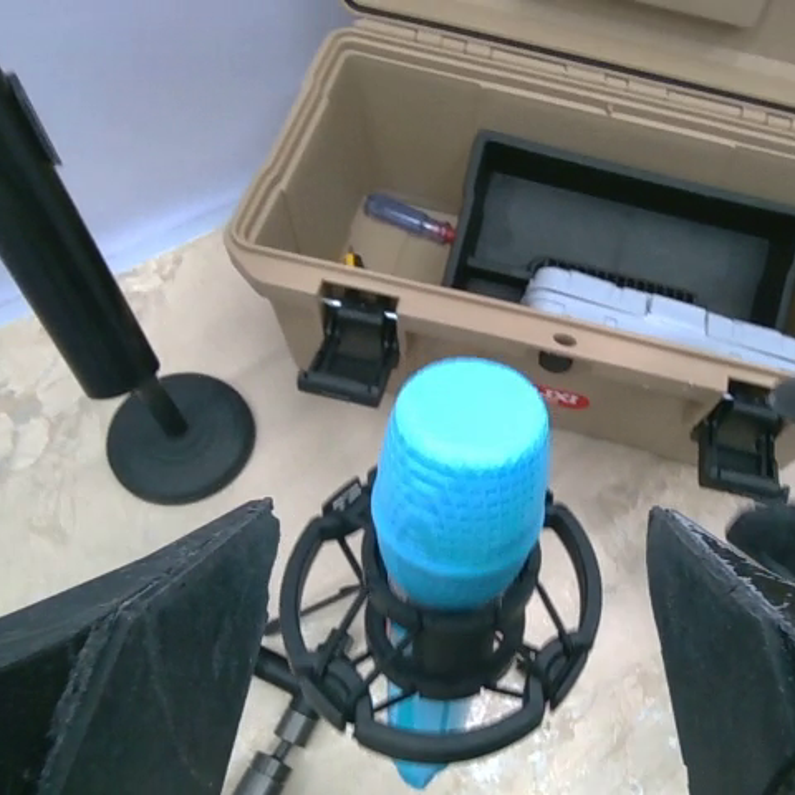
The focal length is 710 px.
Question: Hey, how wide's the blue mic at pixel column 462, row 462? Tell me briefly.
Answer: Around 40 mm, I'd say.

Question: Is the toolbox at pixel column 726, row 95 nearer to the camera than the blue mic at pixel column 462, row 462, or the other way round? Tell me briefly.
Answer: The blue mic sits closer.

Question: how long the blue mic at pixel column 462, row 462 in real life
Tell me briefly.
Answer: 65 mm or so.

